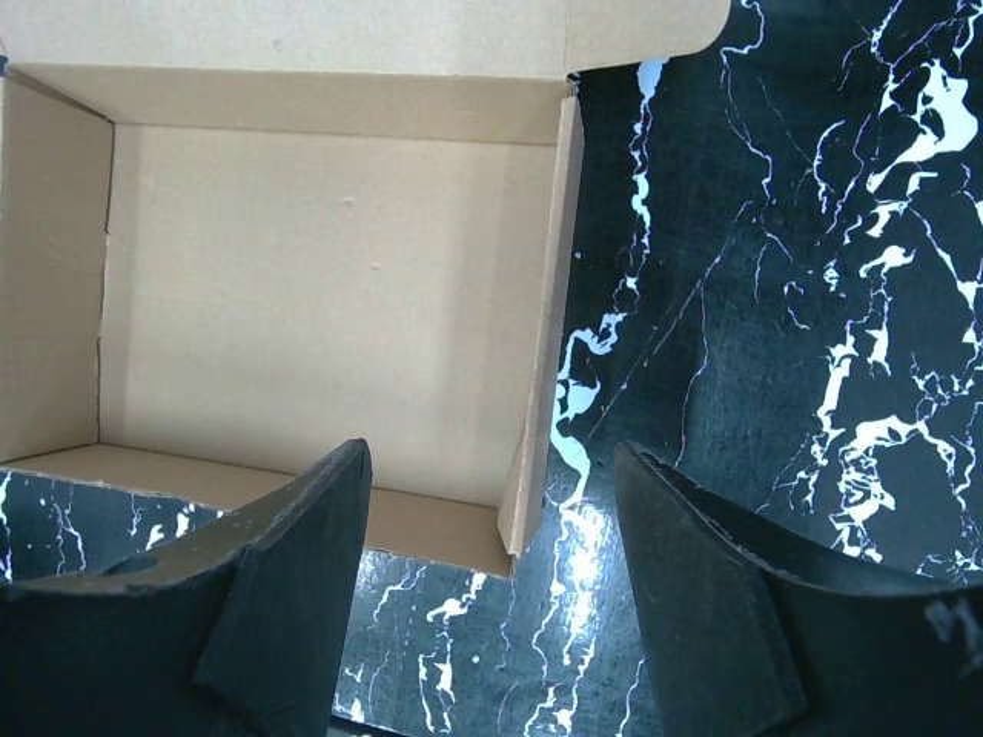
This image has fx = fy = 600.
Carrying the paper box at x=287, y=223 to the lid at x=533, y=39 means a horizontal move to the right in the frame.
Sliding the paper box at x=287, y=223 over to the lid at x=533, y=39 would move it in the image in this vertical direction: up.
